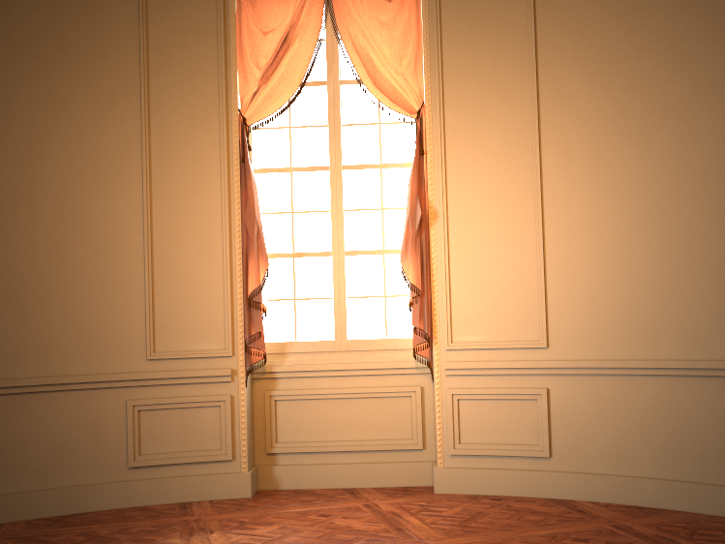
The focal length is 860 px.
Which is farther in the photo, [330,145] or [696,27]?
[330,145]

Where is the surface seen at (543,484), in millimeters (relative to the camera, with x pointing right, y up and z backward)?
(1170, -1373, -5484)

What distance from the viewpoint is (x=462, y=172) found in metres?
5.84

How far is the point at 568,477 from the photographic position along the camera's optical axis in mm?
5401

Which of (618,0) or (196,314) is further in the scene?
(196,314)

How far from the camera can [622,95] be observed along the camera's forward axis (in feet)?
17.5

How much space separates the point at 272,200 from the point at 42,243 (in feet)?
5.22

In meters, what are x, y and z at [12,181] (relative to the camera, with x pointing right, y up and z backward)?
(-2.23, 0.57, -5.55)

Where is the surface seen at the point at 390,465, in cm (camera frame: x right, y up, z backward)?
(20, -137, -606)

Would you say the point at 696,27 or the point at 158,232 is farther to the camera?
the point at 158,232

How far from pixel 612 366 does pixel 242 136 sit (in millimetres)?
2936

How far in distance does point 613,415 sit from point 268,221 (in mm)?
2750

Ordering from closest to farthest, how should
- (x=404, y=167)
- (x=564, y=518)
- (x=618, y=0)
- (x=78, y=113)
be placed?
(x=564, y=518) < (x=618, y=0) < (x=78, y=113) < (x=404, y=167)

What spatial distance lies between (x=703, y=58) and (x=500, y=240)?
5.43 ft

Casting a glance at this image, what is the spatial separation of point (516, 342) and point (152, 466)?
2.57 metres

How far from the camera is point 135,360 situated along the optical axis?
5795mm

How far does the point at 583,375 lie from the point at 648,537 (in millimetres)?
1251

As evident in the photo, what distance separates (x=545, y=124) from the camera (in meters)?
5.61

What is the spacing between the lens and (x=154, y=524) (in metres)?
5.16

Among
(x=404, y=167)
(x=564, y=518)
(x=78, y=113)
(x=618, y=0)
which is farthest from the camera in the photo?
(x=404, y=167)

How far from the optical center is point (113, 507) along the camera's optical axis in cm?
565

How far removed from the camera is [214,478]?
5835mm

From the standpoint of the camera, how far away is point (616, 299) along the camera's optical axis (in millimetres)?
5306
